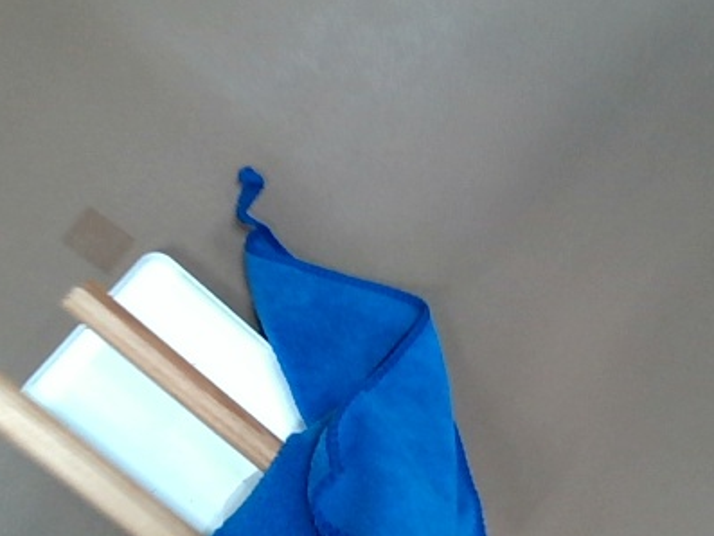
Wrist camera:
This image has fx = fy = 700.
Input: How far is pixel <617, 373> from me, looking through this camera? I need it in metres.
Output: 0.412 m, roughly.
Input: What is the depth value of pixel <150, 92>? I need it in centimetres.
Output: That's 37.4 cm.
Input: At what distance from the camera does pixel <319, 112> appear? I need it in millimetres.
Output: Somewhere near 388 mm.
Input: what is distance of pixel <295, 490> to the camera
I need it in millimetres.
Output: 265 mm or so.
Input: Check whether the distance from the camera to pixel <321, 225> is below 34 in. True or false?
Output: true
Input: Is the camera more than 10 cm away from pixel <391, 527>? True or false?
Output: true
